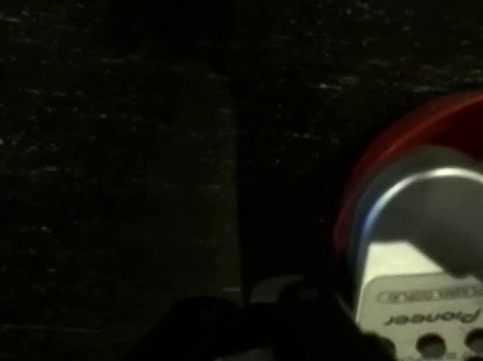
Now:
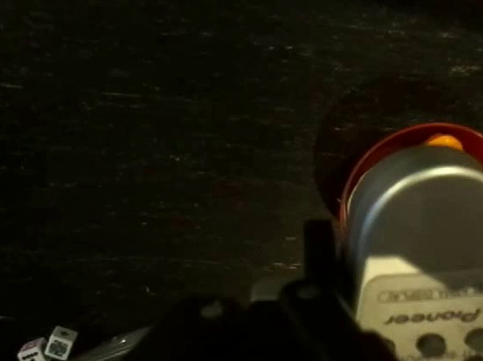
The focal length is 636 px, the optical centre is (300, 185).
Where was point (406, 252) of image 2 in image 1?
moved
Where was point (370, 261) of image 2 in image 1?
moved
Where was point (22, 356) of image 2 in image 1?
out of view
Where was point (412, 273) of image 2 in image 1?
moved
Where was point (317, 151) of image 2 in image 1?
[284, 129]
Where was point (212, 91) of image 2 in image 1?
[61, 1]
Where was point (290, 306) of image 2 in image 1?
on the gripper
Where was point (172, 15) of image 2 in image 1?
out of view
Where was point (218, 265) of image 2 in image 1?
[97, 335]
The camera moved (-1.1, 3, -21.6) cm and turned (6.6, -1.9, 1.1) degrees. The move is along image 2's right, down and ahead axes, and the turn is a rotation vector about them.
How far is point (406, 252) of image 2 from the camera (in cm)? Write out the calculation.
Match in image 1: it moved, so can't triangulate
Estimated depth ≈ 14.3 cm
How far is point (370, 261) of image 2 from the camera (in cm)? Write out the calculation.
Match in image 1: it moved, so can't triangulate
Estimated depth ≈ 14.3 cm
